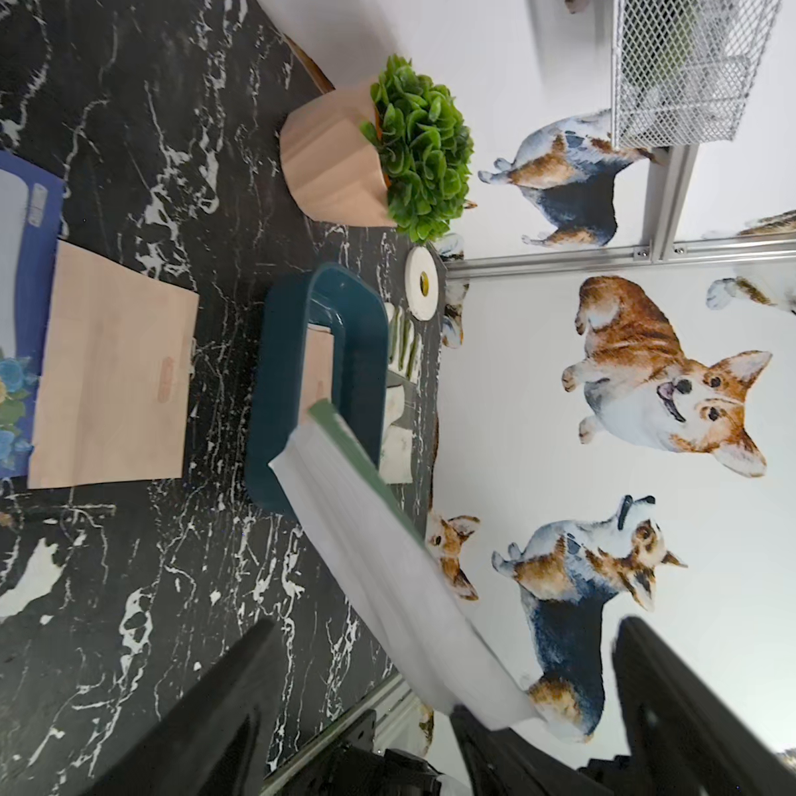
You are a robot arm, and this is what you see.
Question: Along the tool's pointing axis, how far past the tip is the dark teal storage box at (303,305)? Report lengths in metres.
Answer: 0.322 metres

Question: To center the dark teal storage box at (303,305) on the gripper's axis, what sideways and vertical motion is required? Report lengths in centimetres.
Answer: Left by 13.1 centimetres; down by 2.8 centimetres

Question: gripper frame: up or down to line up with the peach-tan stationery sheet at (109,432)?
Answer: Down

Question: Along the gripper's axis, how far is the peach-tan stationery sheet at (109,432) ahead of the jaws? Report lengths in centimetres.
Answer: 18.9 centimetres

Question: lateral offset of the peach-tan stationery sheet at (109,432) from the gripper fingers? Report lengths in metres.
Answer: Left by 0.226 metres

